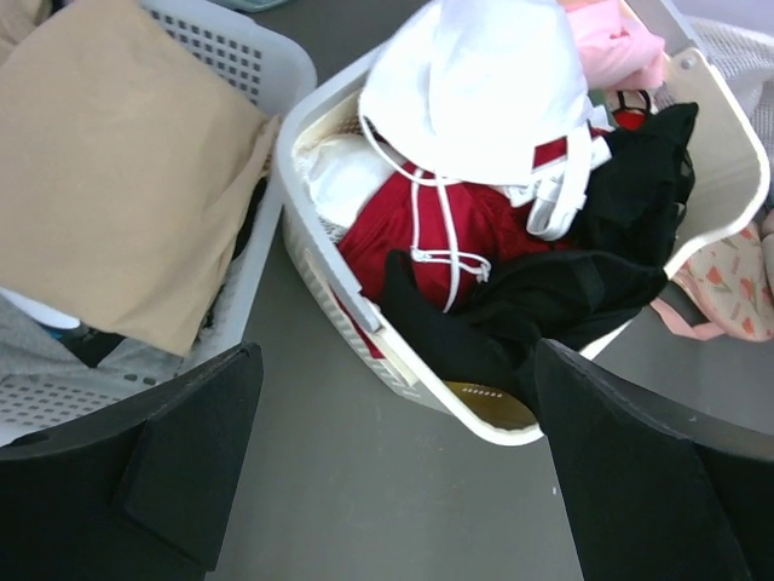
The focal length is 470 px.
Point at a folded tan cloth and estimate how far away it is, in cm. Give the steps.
Location: (121, 157)
Edge pixels: (58, 309), (166, 33)
Apparent size = √((166 - 58)² + (309 - 33)²) = 296 px
Real size ≈ 22.4 cm
Depth = focal length × real size / apparent size = 470 × 22.4 / 296 = 35.6 cm
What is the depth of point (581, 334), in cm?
36.2
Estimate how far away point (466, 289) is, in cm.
33.7
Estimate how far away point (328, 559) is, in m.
0.439
